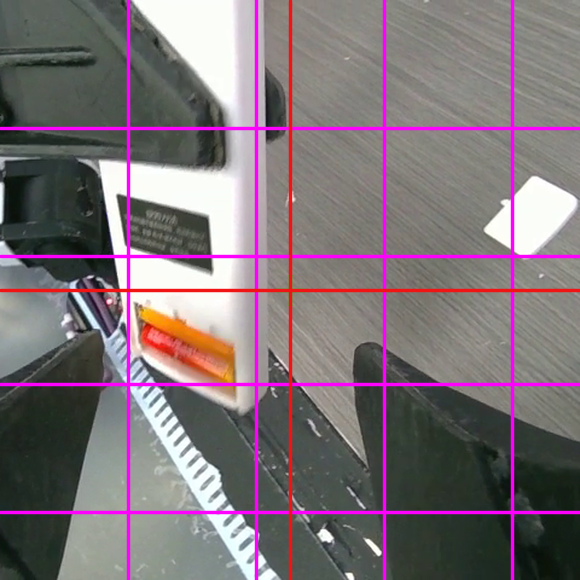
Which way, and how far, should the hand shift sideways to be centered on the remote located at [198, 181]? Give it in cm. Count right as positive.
-0.6
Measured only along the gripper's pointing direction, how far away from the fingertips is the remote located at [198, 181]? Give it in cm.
2.2
